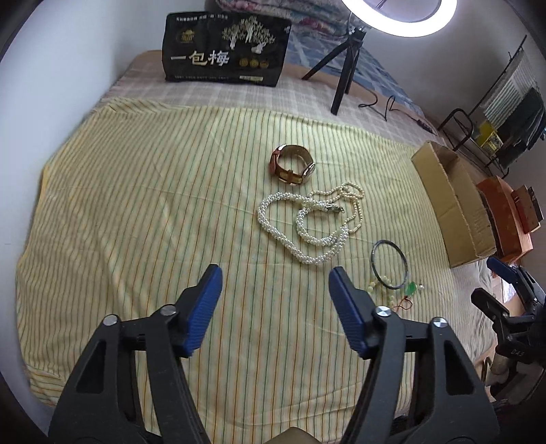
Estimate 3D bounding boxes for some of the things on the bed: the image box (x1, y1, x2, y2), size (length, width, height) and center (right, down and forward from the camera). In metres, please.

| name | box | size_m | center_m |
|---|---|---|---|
| brown wristwatch | [269, 144, 316, 185] | [0.061, 0.055, 0.020] | [0.024, -0.077, 0.262] |

